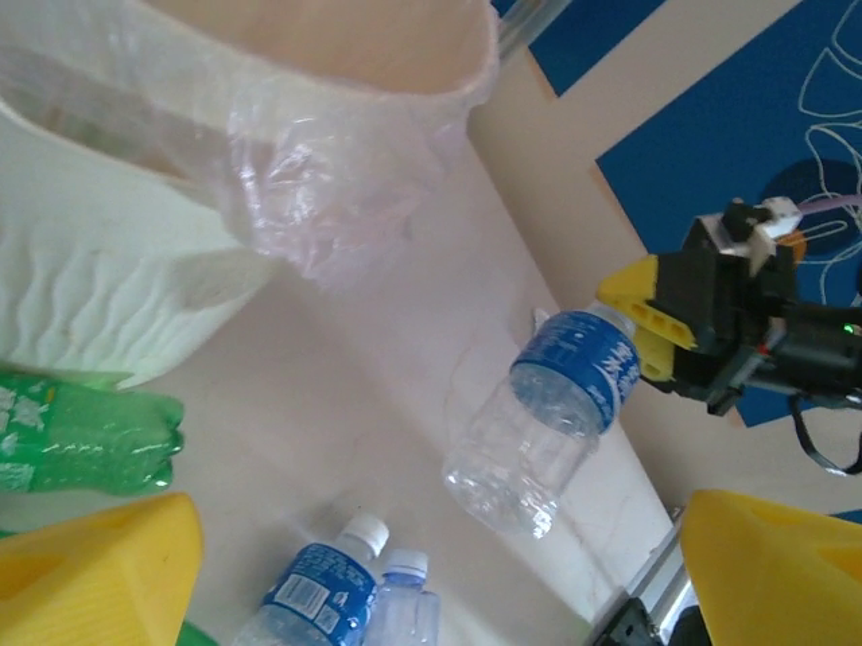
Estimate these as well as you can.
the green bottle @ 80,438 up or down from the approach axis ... Down.
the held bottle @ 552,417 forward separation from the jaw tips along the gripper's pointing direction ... 15.4 cm.
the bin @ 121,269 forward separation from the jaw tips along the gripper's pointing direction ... 12.9 cm.
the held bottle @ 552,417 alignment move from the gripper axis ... 5.9 cm right, 9.0 cm down.
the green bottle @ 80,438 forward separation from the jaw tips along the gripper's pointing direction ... 15.3 cm.
